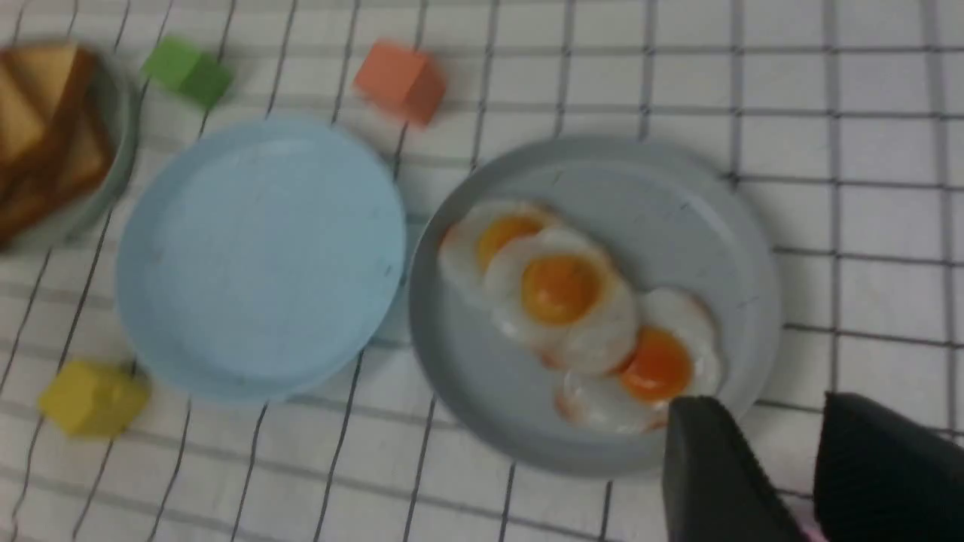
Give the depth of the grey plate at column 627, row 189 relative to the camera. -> 37.0 centimeters.
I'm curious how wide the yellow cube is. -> 4.6 centimeters.
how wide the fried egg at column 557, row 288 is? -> 8.5 centimeters.
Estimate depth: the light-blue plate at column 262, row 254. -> 41.5 centimeters.
